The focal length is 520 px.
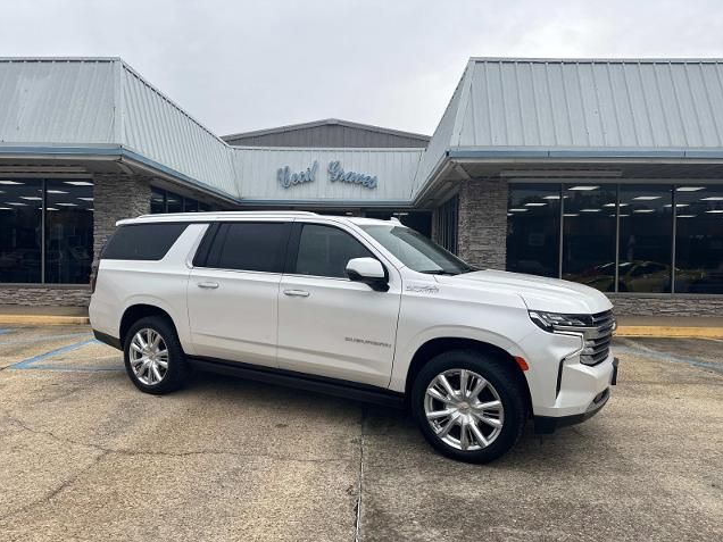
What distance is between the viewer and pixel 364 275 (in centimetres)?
414

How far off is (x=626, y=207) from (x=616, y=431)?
335 inches

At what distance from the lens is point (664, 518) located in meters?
3.20

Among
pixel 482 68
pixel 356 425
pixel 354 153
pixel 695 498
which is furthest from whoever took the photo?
pixel 354 153

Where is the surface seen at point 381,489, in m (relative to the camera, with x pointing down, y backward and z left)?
(1.48, -3.51, -0.14)

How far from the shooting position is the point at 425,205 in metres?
17.6

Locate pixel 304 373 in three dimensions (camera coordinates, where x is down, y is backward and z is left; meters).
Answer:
(0.93, -4.68, 0.52)

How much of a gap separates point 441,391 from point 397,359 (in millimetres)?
437

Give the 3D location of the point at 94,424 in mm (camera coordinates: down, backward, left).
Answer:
(1387, -4679, 2409)

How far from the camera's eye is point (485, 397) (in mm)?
3925

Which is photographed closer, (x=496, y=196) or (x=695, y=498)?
(x=695, y=498)

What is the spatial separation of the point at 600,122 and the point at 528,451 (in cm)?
870

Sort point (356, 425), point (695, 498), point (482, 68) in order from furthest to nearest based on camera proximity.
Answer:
1. point (482, 68)
2. point (356, 425)
3. point (695, 498)

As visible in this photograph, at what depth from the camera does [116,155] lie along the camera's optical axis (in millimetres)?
10214

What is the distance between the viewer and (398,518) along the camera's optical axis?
3147 mm

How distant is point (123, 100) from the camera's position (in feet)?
36.4

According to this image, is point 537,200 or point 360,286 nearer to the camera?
point 360,286

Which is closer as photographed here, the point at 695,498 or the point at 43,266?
the point at 695,498

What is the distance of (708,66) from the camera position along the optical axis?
11316 millimetres

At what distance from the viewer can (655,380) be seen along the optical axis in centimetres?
657

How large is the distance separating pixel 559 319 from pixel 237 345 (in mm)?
2942

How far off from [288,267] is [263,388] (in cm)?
174

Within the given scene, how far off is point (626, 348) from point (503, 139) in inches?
184
